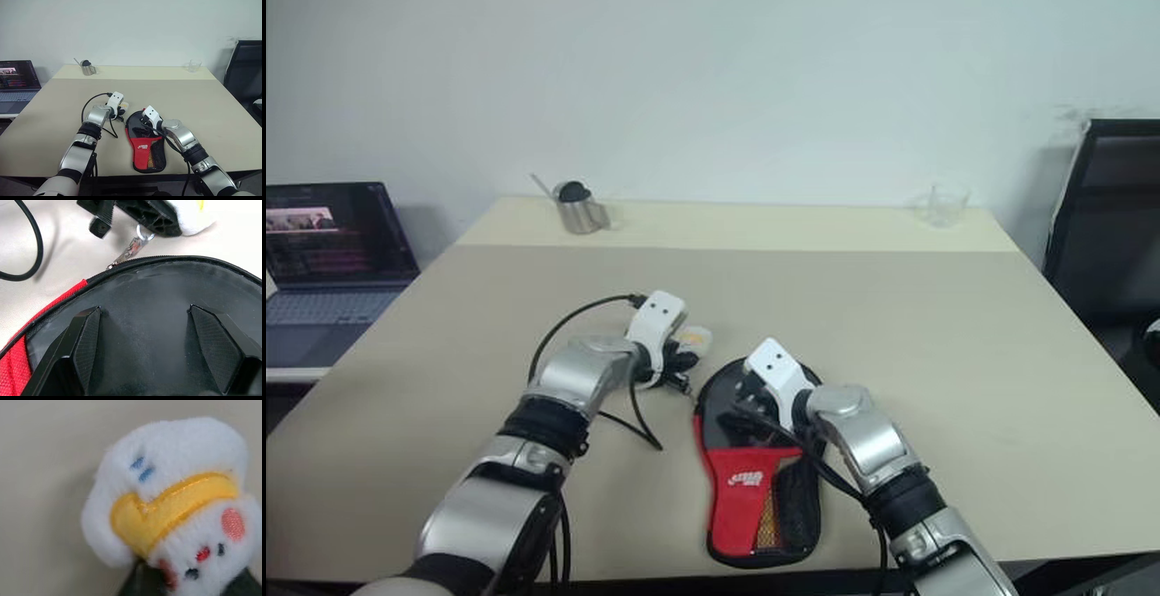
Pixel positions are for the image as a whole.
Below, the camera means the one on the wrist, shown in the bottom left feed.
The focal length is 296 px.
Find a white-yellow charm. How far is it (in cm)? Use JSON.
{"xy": [170, 497], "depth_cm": 7.7}
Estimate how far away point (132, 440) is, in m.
0.086
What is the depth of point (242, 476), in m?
0.093
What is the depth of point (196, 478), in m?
0.080
